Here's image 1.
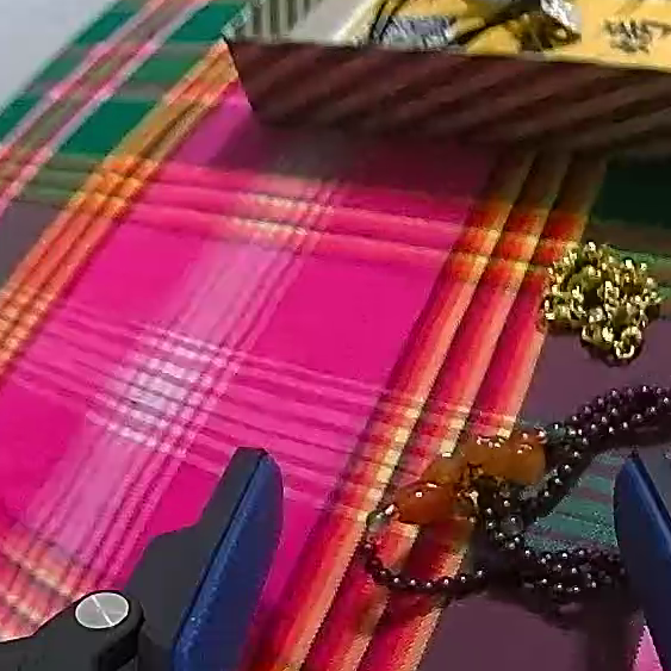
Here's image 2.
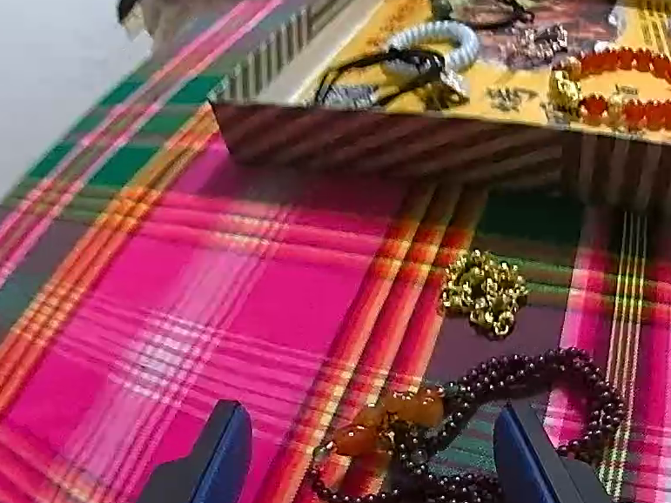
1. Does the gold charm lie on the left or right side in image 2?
right
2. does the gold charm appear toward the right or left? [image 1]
right
